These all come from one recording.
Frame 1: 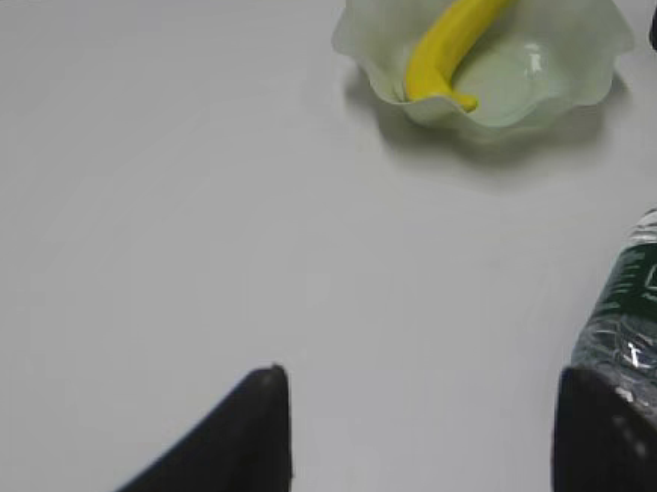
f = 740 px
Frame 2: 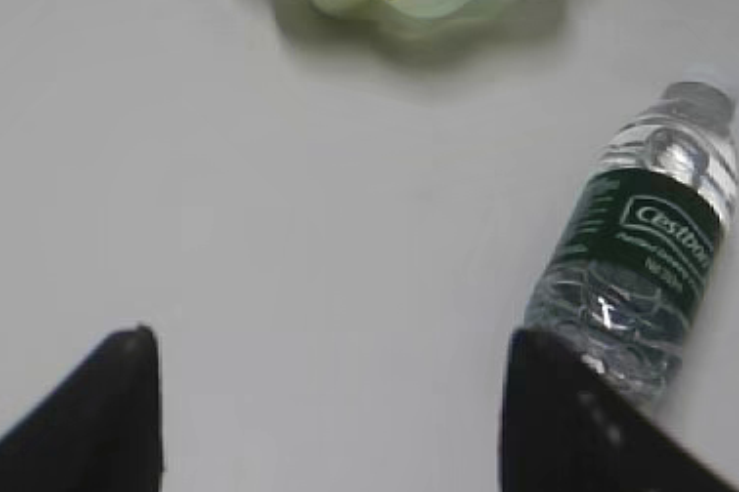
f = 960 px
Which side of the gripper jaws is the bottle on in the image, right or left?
right
